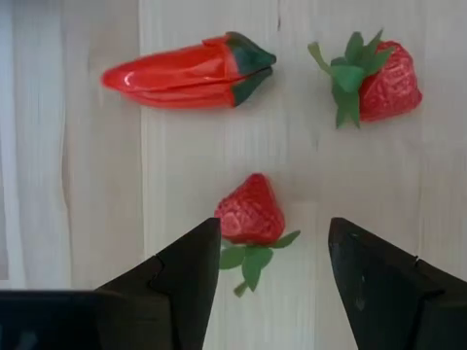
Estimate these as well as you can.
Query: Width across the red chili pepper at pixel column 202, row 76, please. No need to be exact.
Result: Around 3 centimetres
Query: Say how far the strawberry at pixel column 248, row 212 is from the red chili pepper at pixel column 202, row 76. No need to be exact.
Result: Around 6 centimetres
